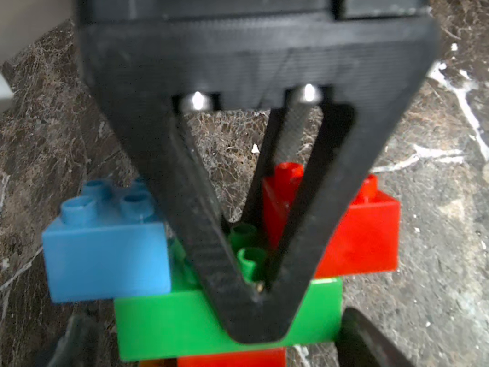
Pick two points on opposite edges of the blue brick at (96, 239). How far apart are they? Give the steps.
Actual span ~ 3.1 cm
Edges: (42, 244), (165, 234)
Span in pixels = sqrt((165 - 42)**2 + (244 - 234)**2) = 123 px
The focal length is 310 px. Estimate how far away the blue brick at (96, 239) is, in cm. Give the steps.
Distance from the camera = focal length * actual span / span in pixels = 310 * 3.1 / 123 = 7.8 cm
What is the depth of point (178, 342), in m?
0.086
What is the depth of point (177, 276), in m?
0.088
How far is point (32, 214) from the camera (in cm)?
28.5
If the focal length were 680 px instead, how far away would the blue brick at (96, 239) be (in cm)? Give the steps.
Distance from the camera = focal length * actual span / span in pixels = 680 * 3.1 / 123 = 17.1 cm
